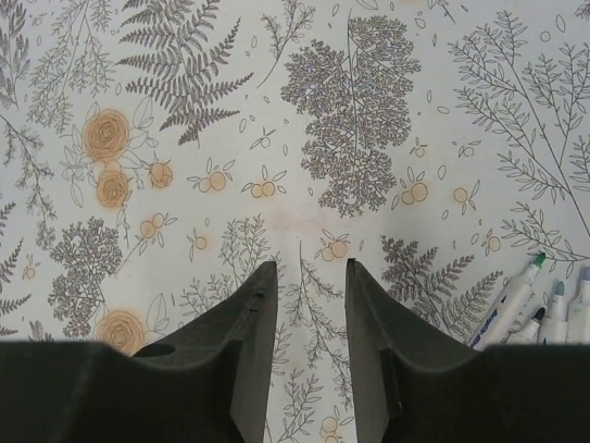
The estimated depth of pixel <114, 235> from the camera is 30.8 cm.
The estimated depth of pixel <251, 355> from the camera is 8.8 cm.
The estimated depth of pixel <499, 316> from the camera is 23.1 cm.
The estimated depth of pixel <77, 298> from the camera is 31.1 cm.
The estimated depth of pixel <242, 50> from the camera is 29.6 cm.
